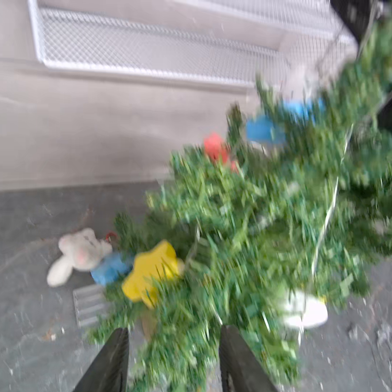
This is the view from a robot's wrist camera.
**Is the fingertip distance to the white bunny toy seen at (78,255) shorter than 0.16 m?**
No.

